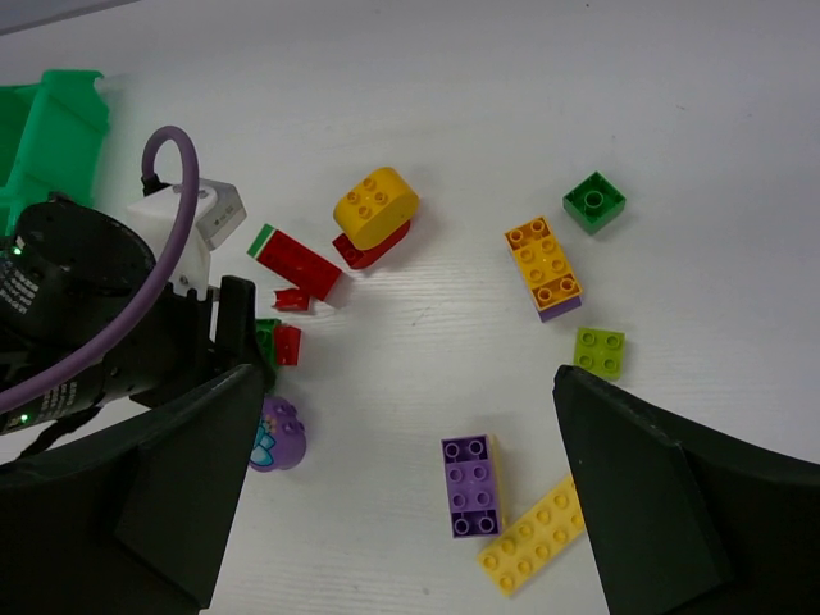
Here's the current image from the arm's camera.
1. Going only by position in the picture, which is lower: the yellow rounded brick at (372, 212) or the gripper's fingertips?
The gripper's fingertips
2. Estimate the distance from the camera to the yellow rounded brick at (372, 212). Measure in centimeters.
37.6 centimeters
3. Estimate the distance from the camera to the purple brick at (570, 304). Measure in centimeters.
35.8 centimeters
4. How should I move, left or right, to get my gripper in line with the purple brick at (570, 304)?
Right
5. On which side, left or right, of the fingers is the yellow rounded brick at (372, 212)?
Left
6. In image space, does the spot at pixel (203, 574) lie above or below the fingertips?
Below
